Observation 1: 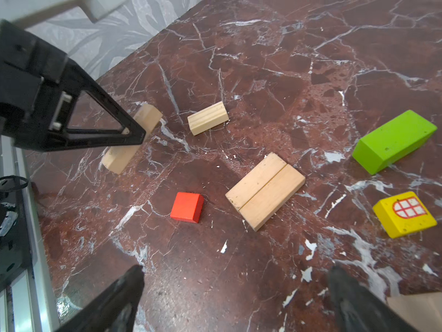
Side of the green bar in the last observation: right.
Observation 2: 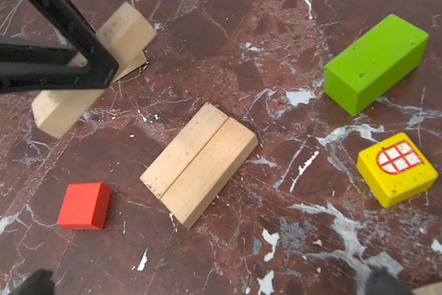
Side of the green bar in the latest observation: right.
